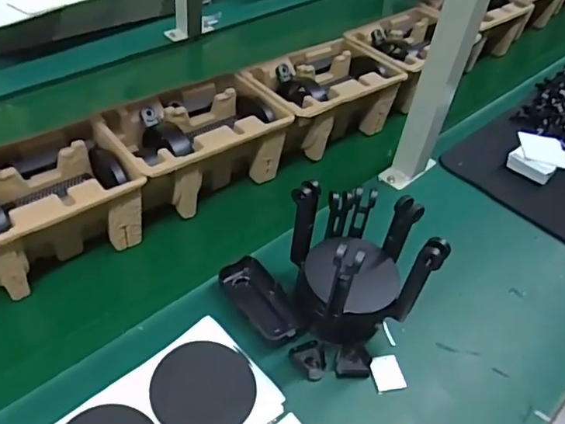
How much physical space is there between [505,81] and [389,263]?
0.78m

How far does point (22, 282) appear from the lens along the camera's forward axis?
0.55 m

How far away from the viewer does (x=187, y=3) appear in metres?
0.99

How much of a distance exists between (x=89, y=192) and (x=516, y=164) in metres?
0.62

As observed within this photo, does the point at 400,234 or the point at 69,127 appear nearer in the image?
the point at 400,234

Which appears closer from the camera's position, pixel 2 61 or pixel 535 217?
pixel 535 217

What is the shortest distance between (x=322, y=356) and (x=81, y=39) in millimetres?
838

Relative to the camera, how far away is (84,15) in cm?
98.9

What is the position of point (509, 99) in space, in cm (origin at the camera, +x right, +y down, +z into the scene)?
(41.8, -20.7, 95.5)

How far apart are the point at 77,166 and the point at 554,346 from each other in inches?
22.81

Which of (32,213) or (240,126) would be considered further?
(240,126)

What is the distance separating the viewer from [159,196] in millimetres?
618

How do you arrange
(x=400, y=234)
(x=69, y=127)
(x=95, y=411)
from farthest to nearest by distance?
(x=69, y=127)
(x=400, y=234)
(x=95, y=411)

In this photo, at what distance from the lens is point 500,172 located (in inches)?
31.65

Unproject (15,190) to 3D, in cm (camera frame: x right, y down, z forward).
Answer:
(-29.6, -2.4, 55.9)

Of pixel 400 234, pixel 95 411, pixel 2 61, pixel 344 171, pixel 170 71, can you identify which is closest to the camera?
pixel 95 411

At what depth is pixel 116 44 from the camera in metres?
0.97

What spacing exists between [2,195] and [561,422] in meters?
0.90

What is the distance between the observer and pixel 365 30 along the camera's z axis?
89.2cm

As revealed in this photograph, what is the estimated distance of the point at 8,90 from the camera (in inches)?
34.41

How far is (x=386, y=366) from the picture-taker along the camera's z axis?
0.53m

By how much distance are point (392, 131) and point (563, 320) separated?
15.30 inches

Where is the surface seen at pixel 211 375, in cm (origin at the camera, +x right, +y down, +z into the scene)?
(-6.6, 15.3, 47.6)
